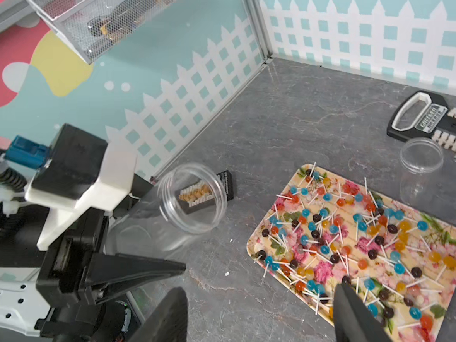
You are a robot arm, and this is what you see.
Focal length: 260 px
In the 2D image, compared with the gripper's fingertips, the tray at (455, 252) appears higher.
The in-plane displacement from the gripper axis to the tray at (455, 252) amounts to 29.1 centimeters right and 19.8 centimeters down.
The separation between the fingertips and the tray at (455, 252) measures 41.8 centimeters.
